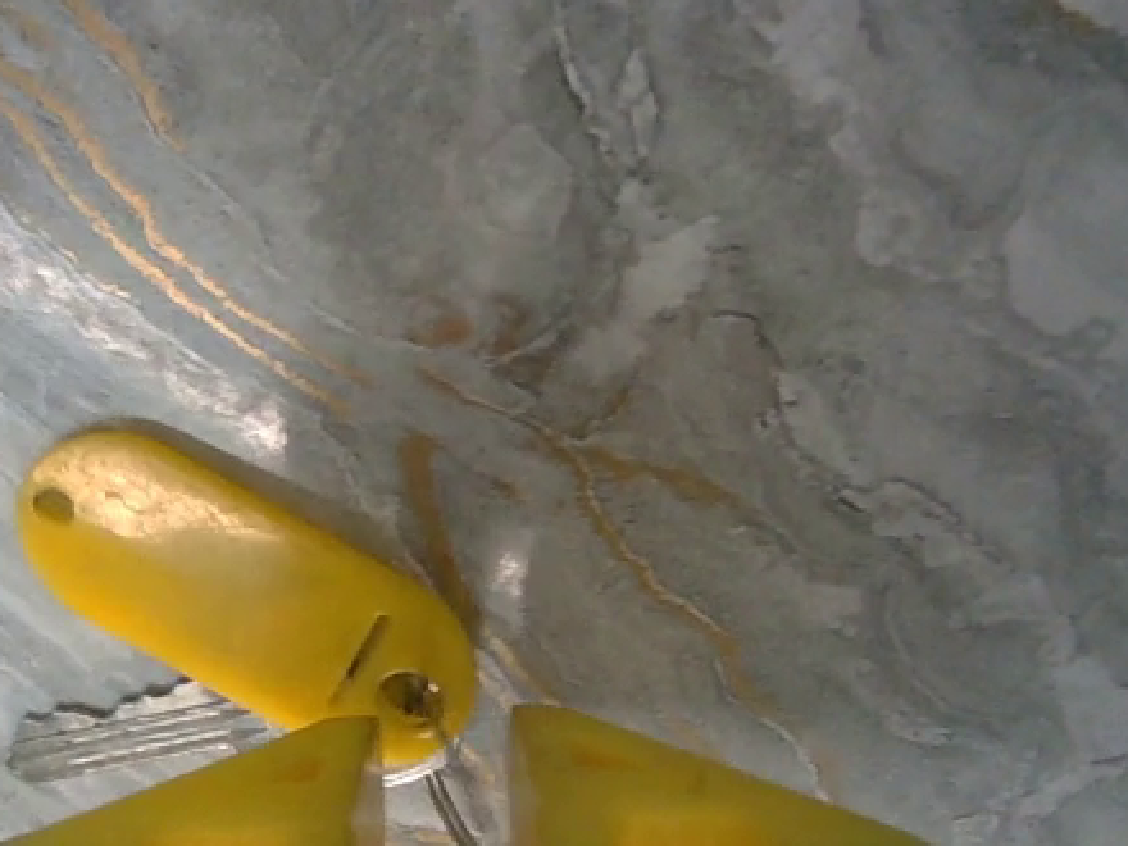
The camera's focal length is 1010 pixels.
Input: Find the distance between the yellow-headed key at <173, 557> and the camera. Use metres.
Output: Its depth is about 0.10 metres.
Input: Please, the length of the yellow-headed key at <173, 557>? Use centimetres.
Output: Around 5 centimetres long.
